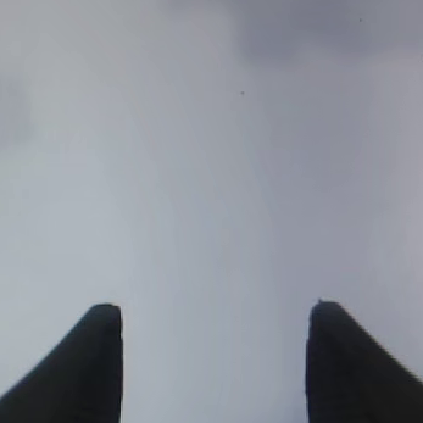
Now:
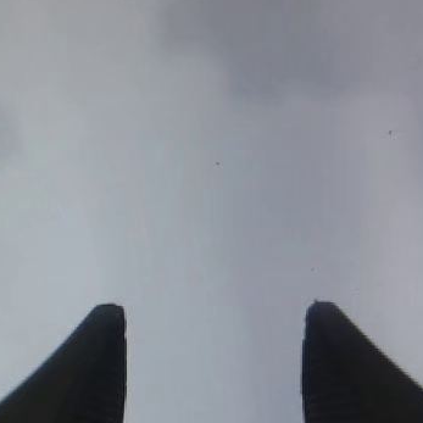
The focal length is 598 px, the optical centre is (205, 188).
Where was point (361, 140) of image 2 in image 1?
[395, 65]
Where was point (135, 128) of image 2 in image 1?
[157, 56]
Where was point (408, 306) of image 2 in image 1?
out of view
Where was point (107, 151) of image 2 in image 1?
[129, 81]
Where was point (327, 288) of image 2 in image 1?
[357, 221]
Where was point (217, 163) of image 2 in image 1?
[243, 92]
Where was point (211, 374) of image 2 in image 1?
[238, 307]
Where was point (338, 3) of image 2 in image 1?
out of view
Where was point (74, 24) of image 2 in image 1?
out of view
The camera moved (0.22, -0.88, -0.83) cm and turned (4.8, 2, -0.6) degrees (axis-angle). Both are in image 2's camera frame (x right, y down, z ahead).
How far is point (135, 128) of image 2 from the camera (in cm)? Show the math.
Match in image 1: (157, 56)
Lens distortion: small
With the camera's turn undone = (157, 56) rotated by (-4.8, -2, 0.6) degrees = (138, 107)
Shift in y = 107 − 128 = -21 px
Pixels from centre = 107 − 188 = -81 px
Depth = (focal length × move down − pixels from centre × move ahead) / shift = (598 × (-0.88) − (-81) × (-0.83)) / (-21) = (-526.24 − 67.23) / (-21) = -593.47 / (-21) = 28.3 cm
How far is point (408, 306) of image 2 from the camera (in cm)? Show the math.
Match in image 1: out of view, so can't triangulate
Estimated depth ≈ 29.7 cm
